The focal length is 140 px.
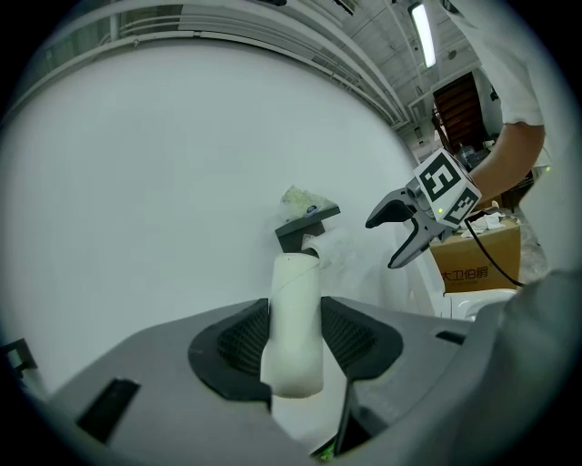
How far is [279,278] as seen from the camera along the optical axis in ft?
0.37

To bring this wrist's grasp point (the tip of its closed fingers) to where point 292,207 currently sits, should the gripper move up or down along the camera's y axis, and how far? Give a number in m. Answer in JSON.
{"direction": "up", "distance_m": 0.108}

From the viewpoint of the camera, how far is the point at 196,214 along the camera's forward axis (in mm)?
272

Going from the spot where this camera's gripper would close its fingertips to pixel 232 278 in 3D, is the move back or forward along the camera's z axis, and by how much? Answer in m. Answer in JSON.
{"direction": "forward", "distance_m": 0.174}

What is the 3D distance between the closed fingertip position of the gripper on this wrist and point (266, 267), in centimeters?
23.5

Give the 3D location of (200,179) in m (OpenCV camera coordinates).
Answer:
(-0.225, -0.123, 0.288)

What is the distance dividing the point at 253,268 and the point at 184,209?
0.21 m

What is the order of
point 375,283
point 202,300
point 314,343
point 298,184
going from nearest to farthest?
point 314,343 < point 202,300 < point 298,184 < point 375,283

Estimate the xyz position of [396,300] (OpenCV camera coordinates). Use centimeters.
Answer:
(61.8, 42.2, 64.1)

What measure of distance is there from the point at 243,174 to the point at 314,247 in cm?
26.8

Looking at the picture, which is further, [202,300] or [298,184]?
[298,184]

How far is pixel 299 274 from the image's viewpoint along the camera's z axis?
110 mm

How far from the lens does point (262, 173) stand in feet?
1.24

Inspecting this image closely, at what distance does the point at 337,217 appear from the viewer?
50.4 cm

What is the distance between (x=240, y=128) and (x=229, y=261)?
1.351 feet

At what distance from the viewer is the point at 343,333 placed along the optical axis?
0.259 feet

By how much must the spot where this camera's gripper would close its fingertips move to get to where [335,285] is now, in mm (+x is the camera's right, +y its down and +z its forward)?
(134, 133, 317)

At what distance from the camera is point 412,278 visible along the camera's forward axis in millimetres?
836

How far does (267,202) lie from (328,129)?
0.62m

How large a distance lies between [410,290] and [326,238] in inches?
40.62

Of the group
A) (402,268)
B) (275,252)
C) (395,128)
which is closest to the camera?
(275,252)

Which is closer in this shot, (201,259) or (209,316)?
(209,316)

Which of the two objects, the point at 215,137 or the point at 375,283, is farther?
the point at 375,283

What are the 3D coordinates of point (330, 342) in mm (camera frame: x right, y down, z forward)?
(32, 94, 93)

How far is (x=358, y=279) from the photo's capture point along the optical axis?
0.49 m

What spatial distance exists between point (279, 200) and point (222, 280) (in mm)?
257

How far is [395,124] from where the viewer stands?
90.88 inches
